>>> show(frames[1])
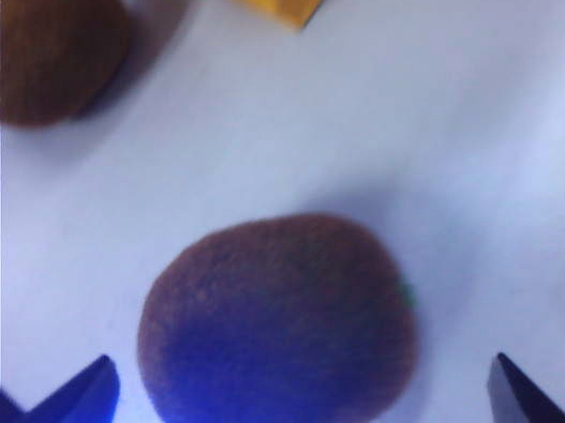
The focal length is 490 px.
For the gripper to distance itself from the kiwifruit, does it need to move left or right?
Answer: right
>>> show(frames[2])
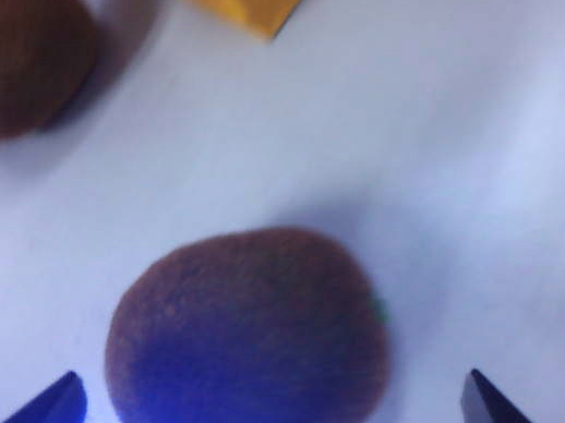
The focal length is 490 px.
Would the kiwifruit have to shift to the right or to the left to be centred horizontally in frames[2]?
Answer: right
